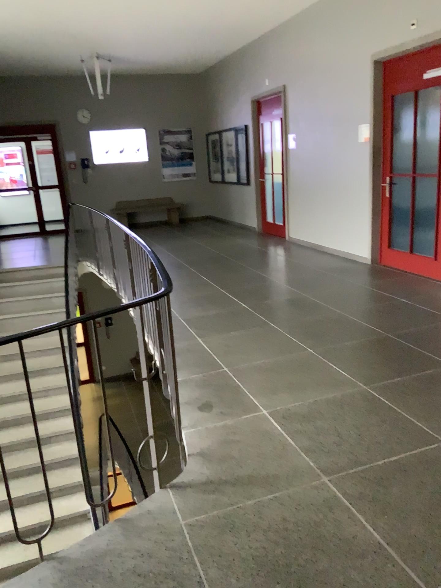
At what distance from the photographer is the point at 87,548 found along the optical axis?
1.93 metres

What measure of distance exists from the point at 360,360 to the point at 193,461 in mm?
1561

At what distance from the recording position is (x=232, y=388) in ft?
10.5

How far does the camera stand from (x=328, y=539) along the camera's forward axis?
189 centimetres

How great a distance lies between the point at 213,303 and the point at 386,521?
3.22 m

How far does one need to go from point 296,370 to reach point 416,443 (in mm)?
1060

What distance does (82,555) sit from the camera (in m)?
1.90

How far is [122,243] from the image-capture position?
4777 mm

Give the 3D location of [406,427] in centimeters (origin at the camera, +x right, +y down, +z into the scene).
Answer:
(100, 74, 260)

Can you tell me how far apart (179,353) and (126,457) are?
5.55 feet

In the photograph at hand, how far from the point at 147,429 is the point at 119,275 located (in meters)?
2.41

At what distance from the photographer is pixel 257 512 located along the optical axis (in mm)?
2059

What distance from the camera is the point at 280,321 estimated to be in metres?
4.35

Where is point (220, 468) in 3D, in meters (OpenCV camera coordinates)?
(0.00, 0.88, 2.37)

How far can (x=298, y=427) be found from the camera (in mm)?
2680

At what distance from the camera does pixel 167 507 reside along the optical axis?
83.6 inches

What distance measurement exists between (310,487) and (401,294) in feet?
10.3

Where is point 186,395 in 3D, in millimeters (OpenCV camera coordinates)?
(-217, 696, 3158)
